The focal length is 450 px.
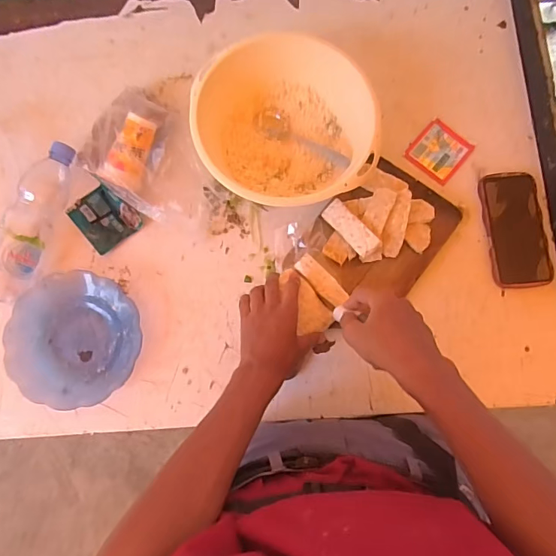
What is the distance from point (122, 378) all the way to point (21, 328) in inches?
6.44

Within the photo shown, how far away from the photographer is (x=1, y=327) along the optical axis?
644 mm

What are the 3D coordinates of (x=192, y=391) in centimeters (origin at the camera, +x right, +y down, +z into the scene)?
(-12.0, 15.9, 63.2)

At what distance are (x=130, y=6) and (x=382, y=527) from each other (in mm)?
833

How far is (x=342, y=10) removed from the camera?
0.732m

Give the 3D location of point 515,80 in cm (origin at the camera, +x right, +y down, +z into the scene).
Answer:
(37.1, -31.0, 70.5)

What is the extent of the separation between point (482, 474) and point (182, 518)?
0.227 meters

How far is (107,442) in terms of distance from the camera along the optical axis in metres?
1.306

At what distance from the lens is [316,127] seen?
680 millimetres

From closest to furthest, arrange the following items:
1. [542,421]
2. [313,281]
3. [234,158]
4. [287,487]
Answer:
[287,487], [313,281], [234,158], [542,421]

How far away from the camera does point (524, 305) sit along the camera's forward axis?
2.068 ft

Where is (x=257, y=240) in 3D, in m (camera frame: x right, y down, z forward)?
(-0.031, -0.055, 0.665)

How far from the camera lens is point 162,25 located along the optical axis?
73.6cm

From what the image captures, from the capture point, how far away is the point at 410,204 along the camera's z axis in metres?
0.614

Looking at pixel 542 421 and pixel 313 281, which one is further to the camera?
pixel 542 421

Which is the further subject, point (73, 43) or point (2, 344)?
point (73, 43)

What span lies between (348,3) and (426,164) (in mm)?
305

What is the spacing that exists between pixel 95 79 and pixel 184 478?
63.8 centimetres

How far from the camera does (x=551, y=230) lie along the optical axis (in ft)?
2.146

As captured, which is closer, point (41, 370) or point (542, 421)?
point (41, 370)

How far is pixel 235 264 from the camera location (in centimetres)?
65.7

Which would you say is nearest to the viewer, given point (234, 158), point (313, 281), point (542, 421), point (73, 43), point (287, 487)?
point (287, 487)

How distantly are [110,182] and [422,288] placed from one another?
0.456 m
